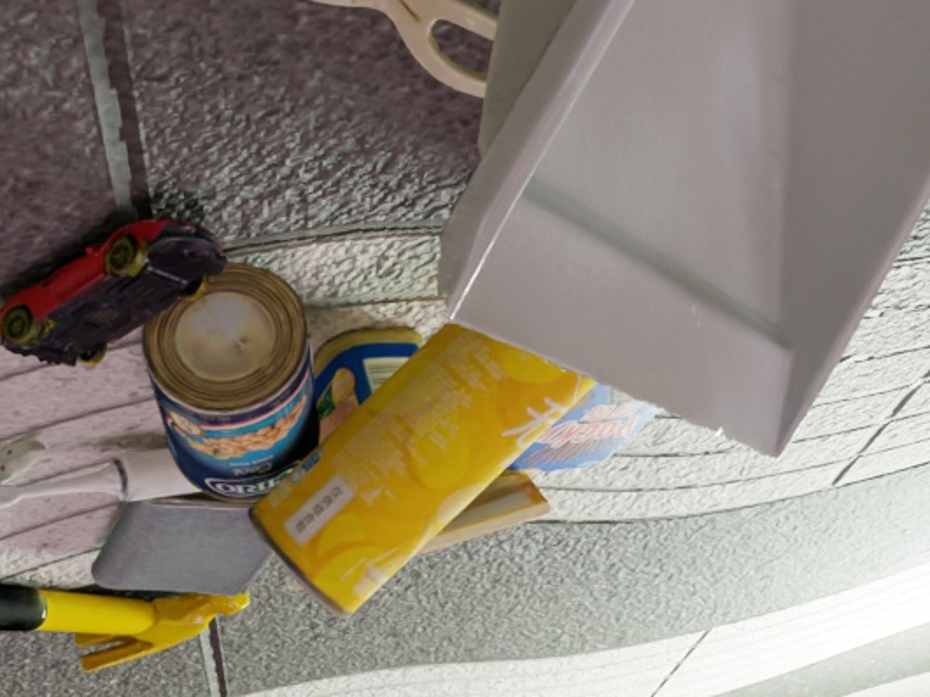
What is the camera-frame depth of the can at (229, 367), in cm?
74.0
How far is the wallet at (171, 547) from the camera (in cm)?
96.8
